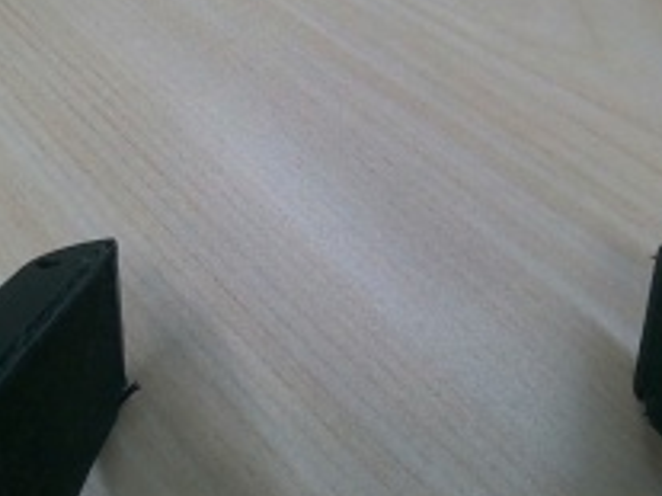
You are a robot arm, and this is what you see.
Q: Find out if the surface at (385,398) is farther than 4.2 cm from the camera
A: Yes
Q: Need to know the nearer one: the surface at (359,184) or the surface at (324,452). Use a full sentence.
A: Looking at the surface at (359,184) and the surface at (324,452), what sits nearer the lens is the surface at (324,452).
Q: how far the surface at (465,385) from the surface at (324,452)
Use a full sentence.
A: The surface at (465,385) and the surface at (324,452) are 2.3 cm apart.
Q: Would the surface at (465,385) be more than 4.6 cm from the camera in this shot?
A: Yes
Q: Q: distance between the surface at (414,488) and the surface at (132,187)? Use a full sentence.
A: distance from the surface at (414,488) to the surface at (132,187) is roughly 6.7 cm
Q: So how far is the surface at (283,430) from the surface at (385,398)? Use a full sentence.
A: A straight line from the surface at (283,430) to the surface at (385,398) would be 1.6 cm long.
Q: The surface at (132,187) and the surface at (414,488): which one is nearer to the camera? Use a full sentence.
A: Out of the surface at (132,187) and the surface at (414,488), closest to the camera is the surface at (414,488).
Q: Please report the distance between the lens and the surface at (283,430). Use a full sentence.
A: The surface at (283,430) lies at roughly 10.0 cm from the camera.
